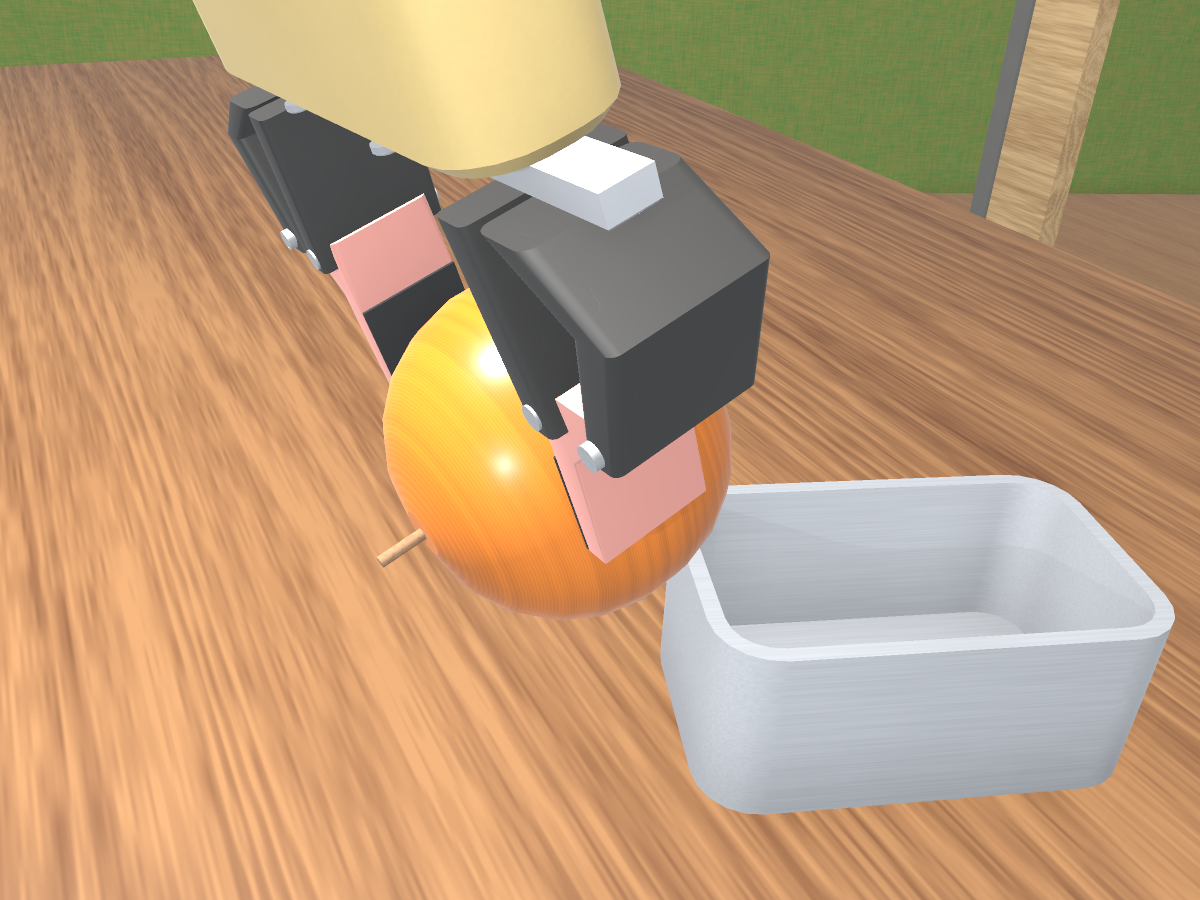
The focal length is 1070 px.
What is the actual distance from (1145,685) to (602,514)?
0.24 metres

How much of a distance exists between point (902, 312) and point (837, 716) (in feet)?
1.40

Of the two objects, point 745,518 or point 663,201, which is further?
point 745,518

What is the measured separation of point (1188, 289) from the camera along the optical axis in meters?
2.65

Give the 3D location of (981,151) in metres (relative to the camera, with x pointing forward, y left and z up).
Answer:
(3.213, -1.146, 0.897)

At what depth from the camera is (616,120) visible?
109.5 cm

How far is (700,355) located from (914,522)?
0.28 m

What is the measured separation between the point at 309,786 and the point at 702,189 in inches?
10.48

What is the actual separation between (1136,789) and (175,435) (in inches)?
17.19

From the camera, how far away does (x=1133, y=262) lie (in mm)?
2798

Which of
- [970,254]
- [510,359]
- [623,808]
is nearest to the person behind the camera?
[510,359]

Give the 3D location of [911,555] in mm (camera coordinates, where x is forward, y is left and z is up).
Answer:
(405, -118, -40)

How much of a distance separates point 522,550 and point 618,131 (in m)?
0.08

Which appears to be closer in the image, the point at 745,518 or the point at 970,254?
the point at 745,518

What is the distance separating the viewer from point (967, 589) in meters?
0.42

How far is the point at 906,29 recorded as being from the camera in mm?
3006

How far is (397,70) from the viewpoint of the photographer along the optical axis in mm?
130

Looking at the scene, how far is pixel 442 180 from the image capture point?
35.28 inches

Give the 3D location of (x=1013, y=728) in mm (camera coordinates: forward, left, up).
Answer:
(332, -128, -86)

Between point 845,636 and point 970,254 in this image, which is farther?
point 970,254

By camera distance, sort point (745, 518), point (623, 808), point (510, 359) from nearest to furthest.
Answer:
point (510, 359)
point (623, 808)
point (745, 518)

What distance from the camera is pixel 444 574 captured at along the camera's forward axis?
436 millimetres

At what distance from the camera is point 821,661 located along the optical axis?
1.005 ft
